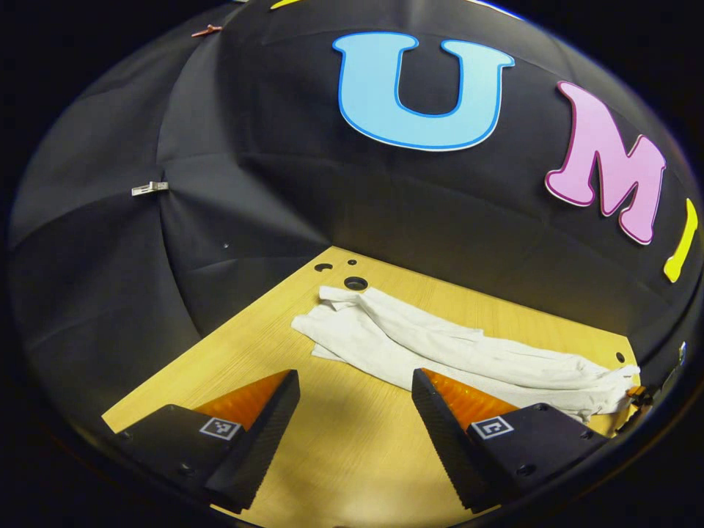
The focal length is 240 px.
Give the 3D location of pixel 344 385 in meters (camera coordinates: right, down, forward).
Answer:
(-0.011, 0.194, 0.290)

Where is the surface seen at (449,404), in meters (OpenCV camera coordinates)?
(0.051, 0.083, 0.094)

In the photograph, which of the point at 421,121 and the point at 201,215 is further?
the point at 201,215

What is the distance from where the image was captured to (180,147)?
40.1cm

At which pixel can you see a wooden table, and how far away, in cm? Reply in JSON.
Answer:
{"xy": [356, 440], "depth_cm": 21.1}

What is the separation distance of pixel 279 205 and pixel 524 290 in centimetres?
67.6

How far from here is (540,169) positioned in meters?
0.276

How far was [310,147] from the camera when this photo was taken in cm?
44.4

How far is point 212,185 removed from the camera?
1.659 ft

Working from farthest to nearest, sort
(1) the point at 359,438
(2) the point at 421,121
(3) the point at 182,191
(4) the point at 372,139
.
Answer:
1. (3) the point at 182,191
2. (4) the point at 372,139
3. (2) the point at 421,121
4. (1) the point at 359,438

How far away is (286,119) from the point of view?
40.9 cm

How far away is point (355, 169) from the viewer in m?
0.447

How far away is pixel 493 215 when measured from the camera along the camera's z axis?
15.07 inches

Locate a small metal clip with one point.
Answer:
(149, 188)

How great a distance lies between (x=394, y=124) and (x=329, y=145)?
14.8cm

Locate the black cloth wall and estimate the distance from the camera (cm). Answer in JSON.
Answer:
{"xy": [253, 182], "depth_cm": 55.1}

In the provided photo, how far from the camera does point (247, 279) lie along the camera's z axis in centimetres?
67.8

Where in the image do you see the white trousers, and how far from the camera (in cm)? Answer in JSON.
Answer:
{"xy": [457, 352], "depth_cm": 33.0}

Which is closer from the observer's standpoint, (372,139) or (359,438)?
(359,438)

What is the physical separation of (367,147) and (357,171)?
63 mm

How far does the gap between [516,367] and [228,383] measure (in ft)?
1.539
